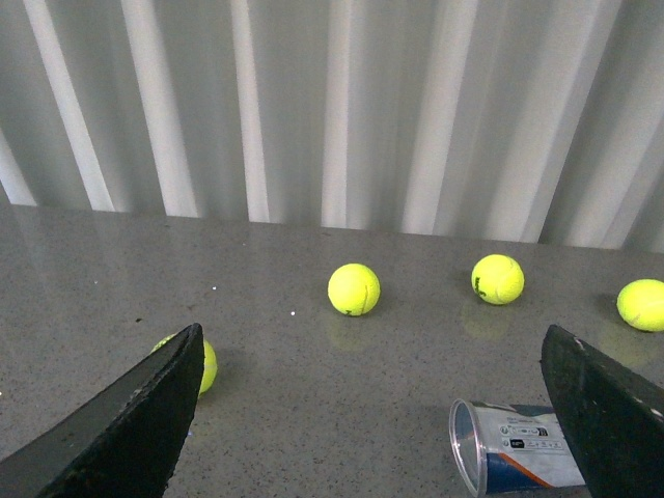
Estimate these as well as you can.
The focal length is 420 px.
Question: Compute the lateral displacement of the tennis can from the center of the fingertips.
A) right: 12.9 centimeters
B) left: 12.9 centimeters
Answer: A

Question: vertical gripper-frame offset to the tennis can?
A) down: 21.9 centimeters
B) up: 21.9 centimeters
Answer: A

Question: What advance is still needed to bring the fingertips level with the tennis can?
A) 8.5 centimeters
B) 5.9 centimeters
C) 18.0 centimeters
D) 12.4 centimeters
Answer: D

